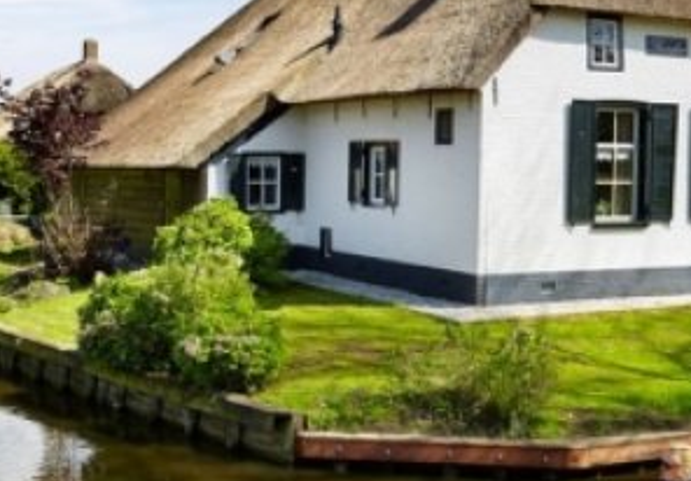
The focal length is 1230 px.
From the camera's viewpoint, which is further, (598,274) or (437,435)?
(598,274)

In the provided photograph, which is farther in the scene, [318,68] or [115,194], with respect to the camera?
[115,194]

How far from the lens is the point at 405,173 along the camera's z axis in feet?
66.2

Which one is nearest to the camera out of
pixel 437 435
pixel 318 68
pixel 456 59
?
pixel 437 435

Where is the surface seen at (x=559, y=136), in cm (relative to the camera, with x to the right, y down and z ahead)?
(324, -157, 1872)

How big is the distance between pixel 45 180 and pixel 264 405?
13.3 metres

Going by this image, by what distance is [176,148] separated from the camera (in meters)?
23.0

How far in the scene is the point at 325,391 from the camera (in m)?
13.7

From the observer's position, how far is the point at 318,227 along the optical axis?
2305cm

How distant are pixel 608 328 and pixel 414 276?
3921 mm

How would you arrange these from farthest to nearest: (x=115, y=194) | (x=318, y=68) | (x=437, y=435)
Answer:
(x=115, y=194), (x=318, y=68), (x=437, y=435)

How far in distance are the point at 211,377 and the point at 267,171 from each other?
9.64 m

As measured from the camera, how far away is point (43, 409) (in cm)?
1640

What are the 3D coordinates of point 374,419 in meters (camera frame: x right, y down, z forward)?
(0.31, 1.88, 12.93)

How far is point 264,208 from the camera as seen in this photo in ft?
77.1

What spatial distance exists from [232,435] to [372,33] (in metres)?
11.0

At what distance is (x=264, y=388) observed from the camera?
554 inches

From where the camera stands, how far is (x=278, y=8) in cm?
2902

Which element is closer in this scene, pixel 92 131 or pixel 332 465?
pixel 332 465

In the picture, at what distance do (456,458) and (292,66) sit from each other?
13.0 meters

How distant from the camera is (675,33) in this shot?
19.6 metres

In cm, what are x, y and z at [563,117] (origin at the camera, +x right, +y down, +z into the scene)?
(332, -186, 1875)

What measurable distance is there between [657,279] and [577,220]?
191 centimetres
